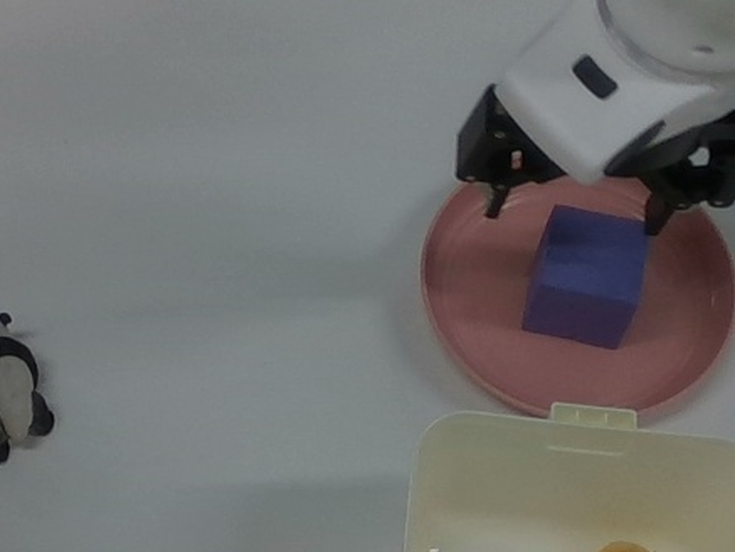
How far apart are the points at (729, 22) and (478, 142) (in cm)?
18.5
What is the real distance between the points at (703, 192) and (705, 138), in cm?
5.3
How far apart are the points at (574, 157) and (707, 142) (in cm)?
14.9
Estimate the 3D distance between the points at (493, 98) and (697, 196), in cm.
13.7
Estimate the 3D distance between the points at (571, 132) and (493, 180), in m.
0.159
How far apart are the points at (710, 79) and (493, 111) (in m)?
0.138
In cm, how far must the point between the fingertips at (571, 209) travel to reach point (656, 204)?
4.8
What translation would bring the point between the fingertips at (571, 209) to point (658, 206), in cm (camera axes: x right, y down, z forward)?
4.5, 0.1, -2.0
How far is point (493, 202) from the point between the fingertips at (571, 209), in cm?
5.2
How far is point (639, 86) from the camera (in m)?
0.647
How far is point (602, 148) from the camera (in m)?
0.649
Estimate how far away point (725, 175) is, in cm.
78.2
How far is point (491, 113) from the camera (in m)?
0.759
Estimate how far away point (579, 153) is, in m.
0.650
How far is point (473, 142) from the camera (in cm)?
78.0
